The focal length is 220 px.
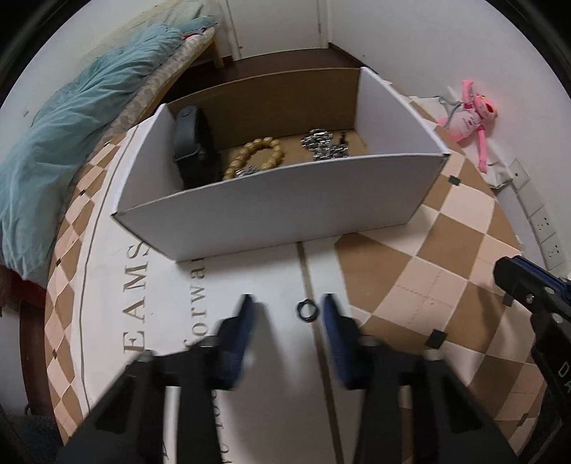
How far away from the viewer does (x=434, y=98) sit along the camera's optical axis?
1.880ft

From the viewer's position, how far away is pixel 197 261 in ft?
0.49

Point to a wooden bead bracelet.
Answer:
[255, 157]

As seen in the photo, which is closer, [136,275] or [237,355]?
[237,355]

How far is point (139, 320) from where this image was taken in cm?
13.3

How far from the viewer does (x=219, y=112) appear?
16.1cm

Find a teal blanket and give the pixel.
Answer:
[71, 125]

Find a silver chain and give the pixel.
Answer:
(323, 145)

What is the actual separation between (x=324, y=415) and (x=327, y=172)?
0.431 feet

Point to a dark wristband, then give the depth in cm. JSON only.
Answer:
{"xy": [187, 137], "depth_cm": 13.6}

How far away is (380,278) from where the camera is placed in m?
0.13

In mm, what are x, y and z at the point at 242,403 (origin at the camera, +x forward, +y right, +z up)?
(105, -27, -98)

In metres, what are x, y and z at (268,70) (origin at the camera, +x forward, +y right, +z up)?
(1.281, -0.139, 1.311)

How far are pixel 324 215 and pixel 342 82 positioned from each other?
128 mm

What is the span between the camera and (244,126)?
0.589 ft

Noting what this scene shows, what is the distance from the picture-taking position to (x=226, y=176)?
0.17 m

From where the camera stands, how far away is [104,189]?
21.0cm

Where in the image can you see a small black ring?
(306,311)

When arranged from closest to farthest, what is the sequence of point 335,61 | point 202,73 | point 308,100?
point 308,100, point 335,61, point 202,73

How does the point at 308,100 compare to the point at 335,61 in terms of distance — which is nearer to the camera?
the point at 308,100

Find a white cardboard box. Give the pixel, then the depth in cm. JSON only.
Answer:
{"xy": [286, 203], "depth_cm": 10.6}

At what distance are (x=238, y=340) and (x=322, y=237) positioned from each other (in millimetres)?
88

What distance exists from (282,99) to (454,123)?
26.42 inches
